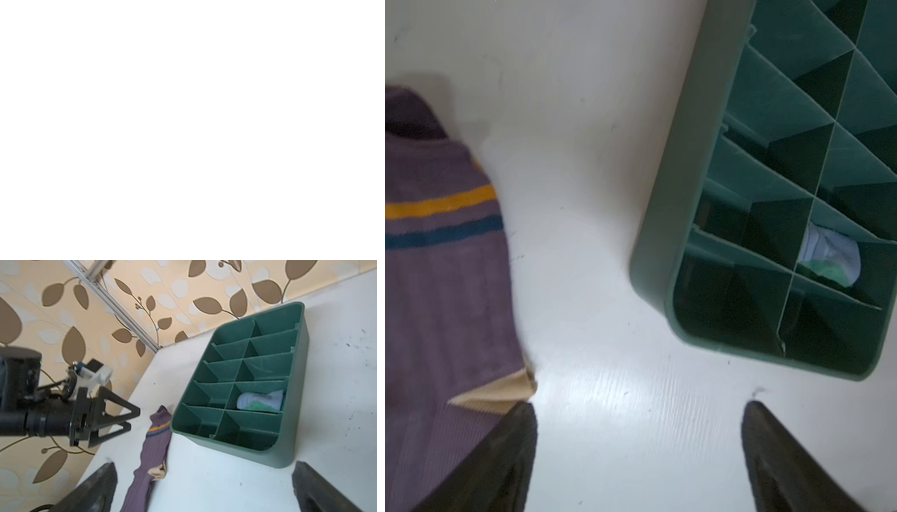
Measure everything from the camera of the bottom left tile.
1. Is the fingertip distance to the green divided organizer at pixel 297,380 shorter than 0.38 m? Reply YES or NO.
YES
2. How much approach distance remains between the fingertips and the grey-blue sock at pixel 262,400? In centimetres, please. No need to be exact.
The forward distance from the fingertips along the approach axis to the grey-blue sock at pixel 262,400 is 19 cm.
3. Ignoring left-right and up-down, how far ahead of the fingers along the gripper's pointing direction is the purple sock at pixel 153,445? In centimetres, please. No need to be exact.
The gripper's remaining advance to be level with the purple sock at pixel 153,445 is 29 cm.
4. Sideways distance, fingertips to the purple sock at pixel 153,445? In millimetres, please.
Measured sideways from the fingers, the position of the purple sock at pixel 153,445 is 136 mm to the left.
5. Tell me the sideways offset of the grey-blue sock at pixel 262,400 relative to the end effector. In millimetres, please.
For the fingers to line up with the grey-blue sock at pixel 262,400, the hand should shift 101 mm to the right.
